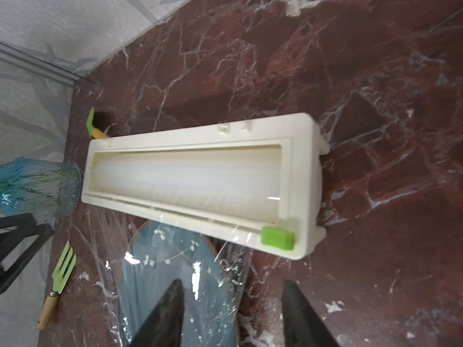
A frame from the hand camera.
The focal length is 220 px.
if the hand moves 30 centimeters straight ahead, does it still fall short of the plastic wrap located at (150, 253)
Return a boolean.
false
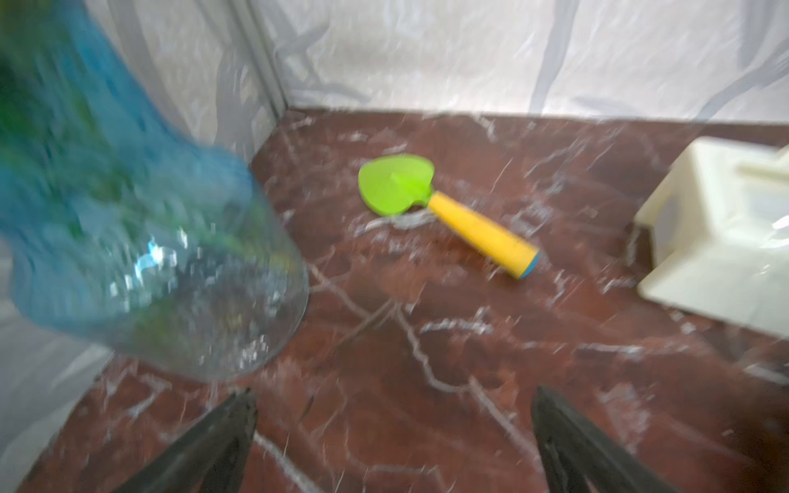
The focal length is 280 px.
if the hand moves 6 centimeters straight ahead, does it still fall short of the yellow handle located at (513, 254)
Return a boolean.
true
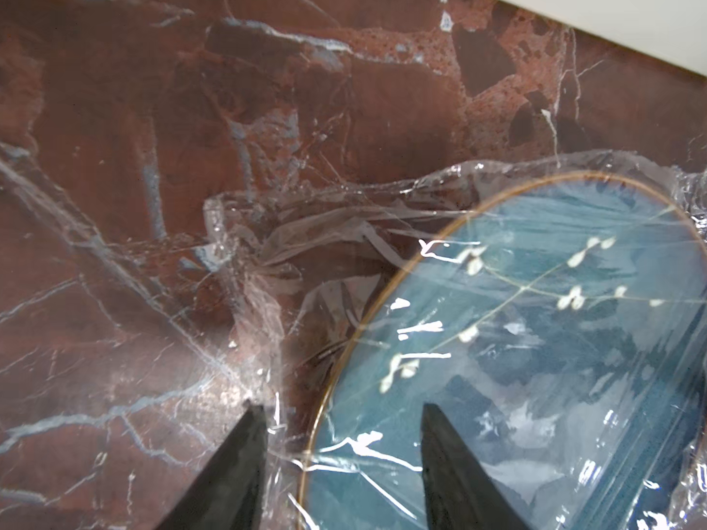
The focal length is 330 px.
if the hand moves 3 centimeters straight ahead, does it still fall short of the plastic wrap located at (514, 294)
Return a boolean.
true
